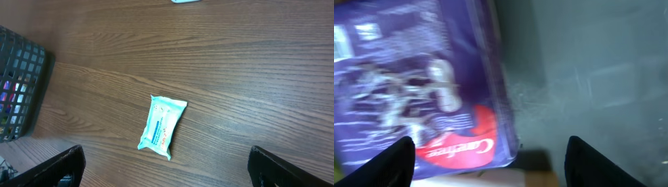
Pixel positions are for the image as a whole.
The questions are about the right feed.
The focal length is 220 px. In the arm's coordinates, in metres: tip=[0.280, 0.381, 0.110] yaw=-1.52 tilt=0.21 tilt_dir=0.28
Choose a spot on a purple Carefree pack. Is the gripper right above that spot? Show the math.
Purple Carefree pack: pixel (403, 71)
Going straight down, the gripper lands at: (486, 116)
Error right in the picture ~ -0.046 m
Error up in the picture ~ 0.025 m
Picture right, in the arm's axes = (cos(yaw), sin(yaw)) = (cos(-1.52), sin(-1.52)) = (0.051, -0.999)
Picture up, in the arm's axes = (-sin(yaw), cos(yaw)) = (0.999, 0.051)
Move = error right * picture right + error up * picture up = -0.046 * (0.051, -0.999) + 0.025 * (0.999, 0.051) = (0.023, 0.047) m
New position = tip + move = (0.280, 0.381) + (0.023, 0.047) = (0.303, 0.428) m
Length of the move = sqrt(0.023**2 + 0.047**2) = 0.052 m
Lined up (within 0.02 m)? 0.052 >= 0.02, so no
